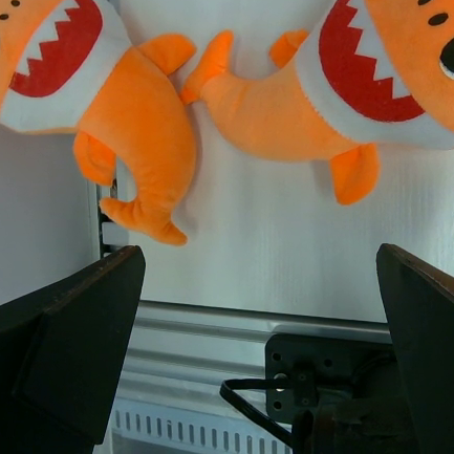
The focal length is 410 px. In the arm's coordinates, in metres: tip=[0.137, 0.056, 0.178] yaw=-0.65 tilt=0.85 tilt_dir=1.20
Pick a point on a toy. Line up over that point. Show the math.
Toy: at (53, 65)
Spot straight below the gripper: (327, 215)
Error right in the image ≈ -0.168 m
Error up in the image ≈ 0.104 m
Image right, in the arm's axes = (cos(yaw), sin(yaw)) = (cos(-0.65), sin(-0.65)) = (0.796, -0.605)
Image up, in the arm's axes = (-sin(yaw), cos(yaw)) = (0.605, 0.796)
Move = error right * image right + error up * image up = -0.168 * (0.796, -0.605) + 0.104 * (0.605, 0.796) = (-0.071, 0.184) m
New position = tip + move = (0.137, 0.056) + (-0.071, 0.184) = (0.066, 0.240) m
Distance to move = sqrt((-0.071)^2 + 0.184^2) = 0.197 m
Lined up to begin with (within 0.02 m)? 0.197 >= 0.02, so no
